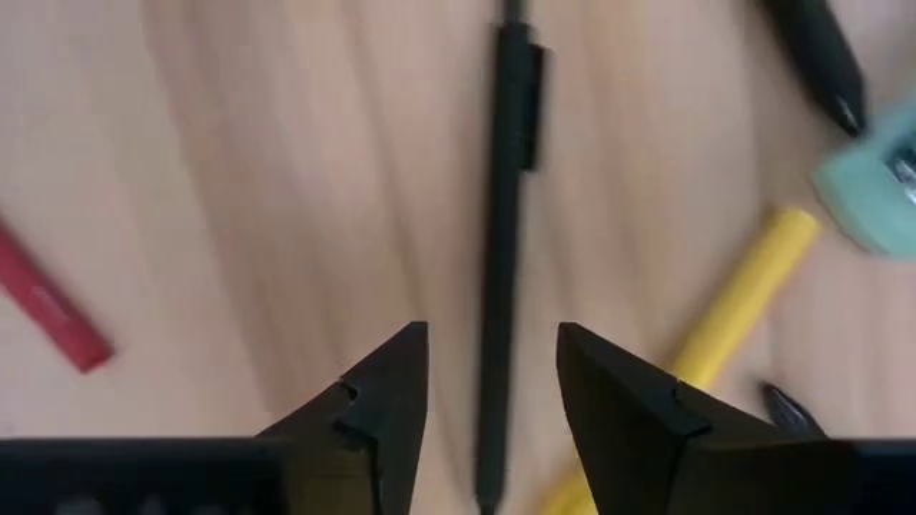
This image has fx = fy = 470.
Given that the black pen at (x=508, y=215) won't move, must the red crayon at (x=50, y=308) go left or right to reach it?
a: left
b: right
b
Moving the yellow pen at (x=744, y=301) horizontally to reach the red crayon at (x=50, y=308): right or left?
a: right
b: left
b
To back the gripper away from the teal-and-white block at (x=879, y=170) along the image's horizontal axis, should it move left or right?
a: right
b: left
b
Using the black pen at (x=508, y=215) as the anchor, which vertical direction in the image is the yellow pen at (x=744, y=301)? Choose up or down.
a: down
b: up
a
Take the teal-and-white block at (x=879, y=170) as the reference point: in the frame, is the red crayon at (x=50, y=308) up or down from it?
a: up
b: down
b
